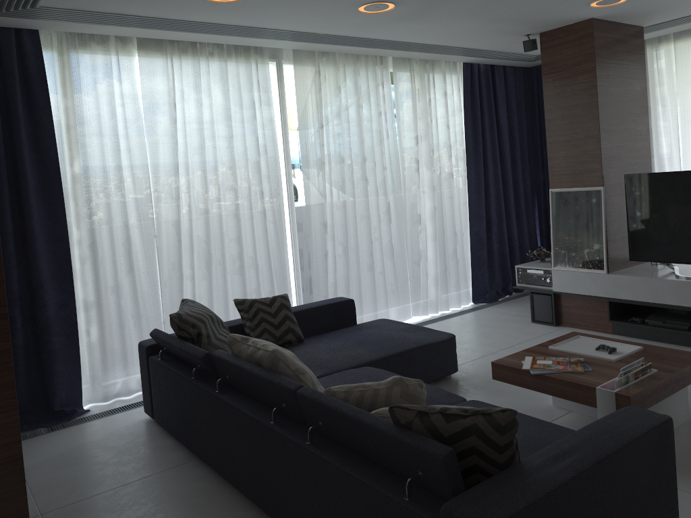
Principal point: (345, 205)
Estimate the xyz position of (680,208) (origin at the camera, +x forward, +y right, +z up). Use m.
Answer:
(4.47, 2.51, -0.02)

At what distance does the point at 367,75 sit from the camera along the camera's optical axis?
550 centimetres

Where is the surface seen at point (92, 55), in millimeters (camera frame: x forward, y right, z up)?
(4133, -1753, 1042)

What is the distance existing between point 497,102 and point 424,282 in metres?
2.19

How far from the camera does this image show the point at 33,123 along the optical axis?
3.88 m

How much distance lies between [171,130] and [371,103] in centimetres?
197

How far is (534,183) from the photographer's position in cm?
697

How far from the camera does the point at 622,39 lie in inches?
197

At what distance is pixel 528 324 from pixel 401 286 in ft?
3.95

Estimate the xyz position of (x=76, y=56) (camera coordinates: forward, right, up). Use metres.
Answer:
(4.05, -1.83, 1.02)

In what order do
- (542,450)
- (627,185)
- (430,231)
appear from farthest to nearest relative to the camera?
(430,231), (627,185), (542,450)

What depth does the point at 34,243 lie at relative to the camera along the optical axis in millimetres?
3826

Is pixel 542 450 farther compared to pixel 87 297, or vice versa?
pixel 87 297

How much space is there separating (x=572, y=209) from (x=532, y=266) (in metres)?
0.70

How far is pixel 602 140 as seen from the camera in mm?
4787

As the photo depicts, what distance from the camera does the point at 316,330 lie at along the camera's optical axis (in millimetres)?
4437

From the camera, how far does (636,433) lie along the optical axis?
1.98m

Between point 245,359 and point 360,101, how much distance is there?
3.14 m

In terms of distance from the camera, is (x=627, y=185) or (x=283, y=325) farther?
(x=627, y=185)

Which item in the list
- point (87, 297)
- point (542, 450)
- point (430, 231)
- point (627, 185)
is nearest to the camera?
point (542, 450)

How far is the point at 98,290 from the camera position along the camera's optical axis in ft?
13.5

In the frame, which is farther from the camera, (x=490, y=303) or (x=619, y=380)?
(x=490, y=303)

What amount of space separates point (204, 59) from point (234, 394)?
278 centimetres
